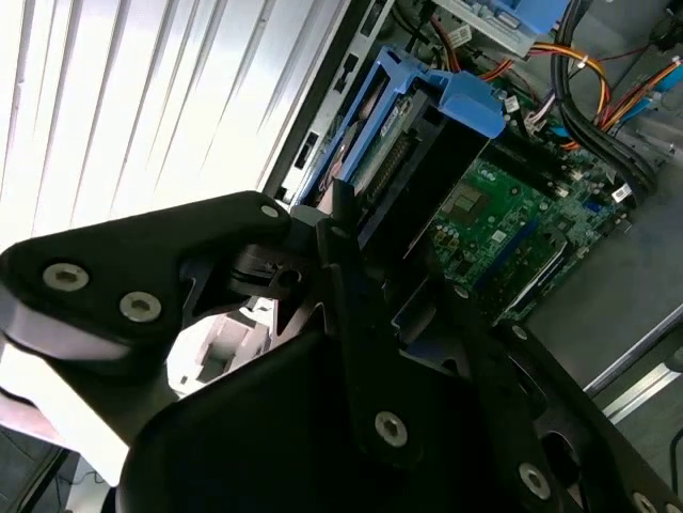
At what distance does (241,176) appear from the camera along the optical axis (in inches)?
18.29

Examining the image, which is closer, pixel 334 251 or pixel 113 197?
pixel 334 251

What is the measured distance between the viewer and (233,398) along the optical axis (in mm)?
66

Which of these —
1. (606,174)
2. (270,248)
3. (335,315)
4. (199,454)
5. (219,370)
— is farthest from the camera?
(219,370)

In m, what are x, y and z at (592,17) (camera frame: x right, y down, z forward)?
(0.231, -0.216, 0.381)

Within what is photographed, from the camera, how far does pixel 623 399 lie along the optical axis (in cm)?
61.7

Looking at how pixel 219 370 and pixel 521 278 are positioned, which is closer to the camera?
pixel 521 278

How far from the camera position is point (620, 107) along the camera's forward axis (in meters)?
0.35

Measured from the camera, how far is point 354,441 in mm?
67

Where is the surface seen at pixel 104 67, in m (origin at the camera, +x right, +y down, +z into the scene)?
(-0.233, -0.184, 0.413)

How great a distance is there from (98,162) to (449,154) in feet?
1.48

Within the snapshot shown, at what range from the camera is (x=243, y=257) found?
10.3 centimetres

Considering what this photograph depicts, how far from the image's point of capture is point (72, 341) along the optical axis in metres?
0.06

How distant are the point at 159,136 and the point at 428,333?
41.8cm

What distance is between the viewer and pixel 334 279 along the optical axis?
9.3 cm

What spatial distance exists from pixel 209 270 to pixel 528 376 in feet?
0.27

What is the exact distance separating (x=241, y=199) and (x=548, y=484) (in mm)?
89
